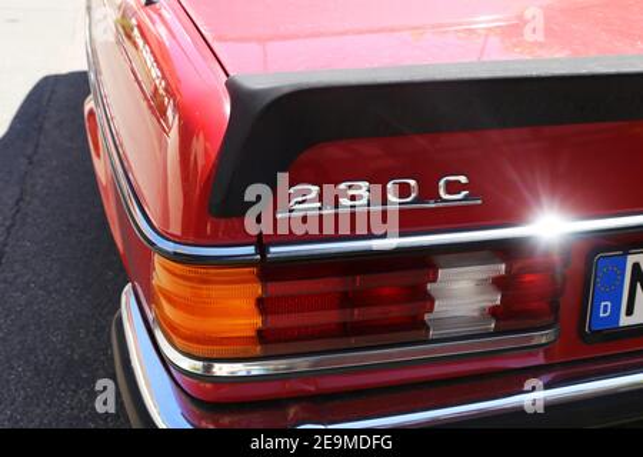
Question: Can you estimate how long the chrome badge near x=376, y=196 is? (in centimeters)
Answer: 22.3

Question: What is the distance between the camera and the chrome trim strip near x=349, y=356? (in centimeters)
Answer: 129.1

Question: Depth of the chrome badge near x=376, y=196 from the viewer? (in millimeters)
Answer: 1211

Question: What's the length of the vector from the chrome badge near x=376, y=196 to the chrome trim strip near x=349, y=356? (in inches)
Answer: 8.1

